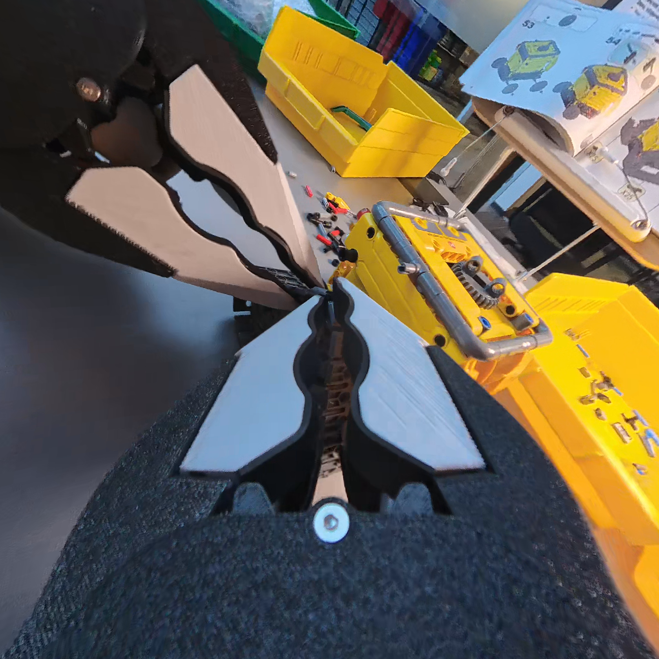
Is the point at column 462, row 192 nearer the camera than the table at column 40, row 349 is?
no
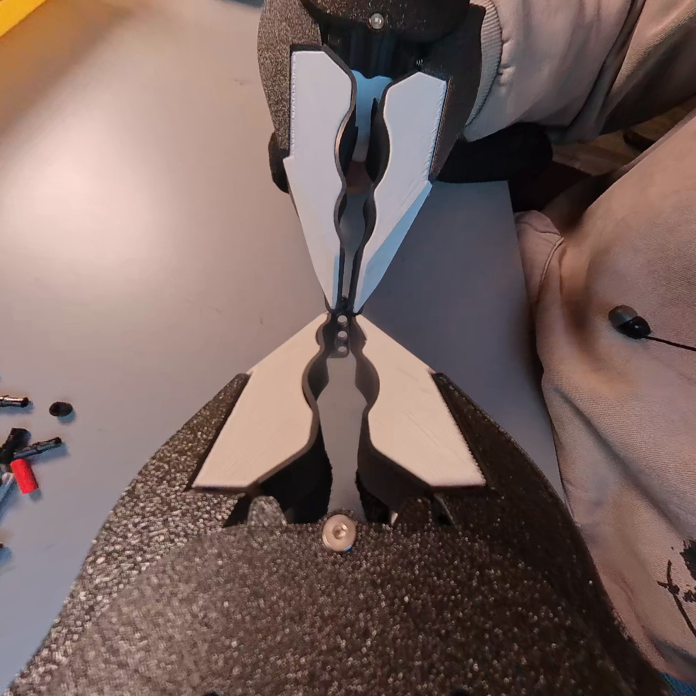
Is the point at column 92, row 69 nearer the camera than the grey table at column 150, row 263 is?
no
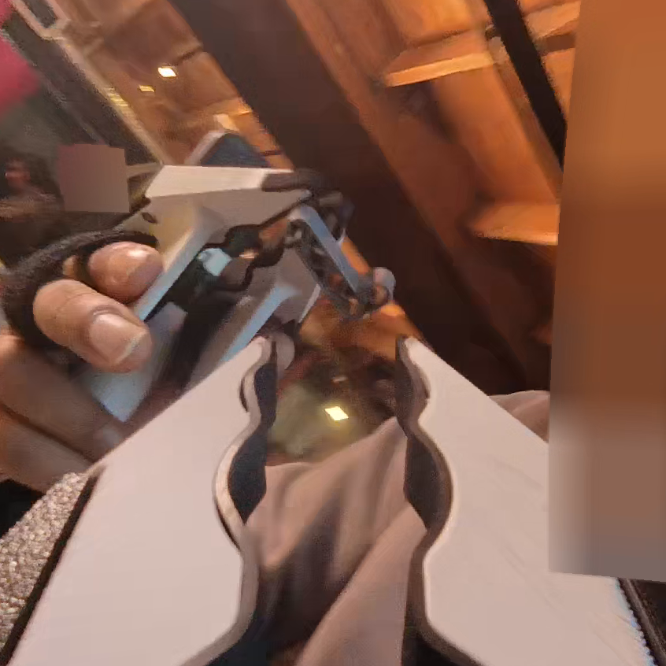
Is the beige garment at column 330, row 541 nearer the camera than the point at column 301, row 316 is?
no
